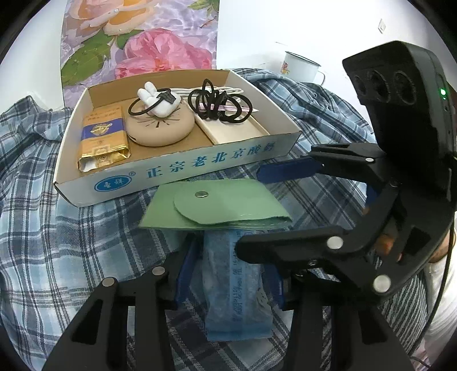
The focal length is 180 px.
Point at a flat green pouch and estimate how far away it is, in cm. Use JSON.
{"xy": [214, 205], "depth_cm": 11.4}
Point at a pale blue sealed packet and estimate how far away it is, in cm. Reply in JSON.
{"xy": [237, 285], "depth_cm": 8.4}
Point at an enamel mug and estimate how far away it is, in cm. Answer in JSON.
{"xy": [300, 67], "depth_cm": 33.5}
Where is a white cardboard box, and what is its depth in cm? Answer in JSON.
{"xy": [186, 168], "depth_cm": 13.9}
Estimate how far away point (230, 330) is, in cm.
7.7
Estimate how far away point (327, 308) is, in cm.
10.4
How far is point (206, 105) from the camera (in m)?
0.199
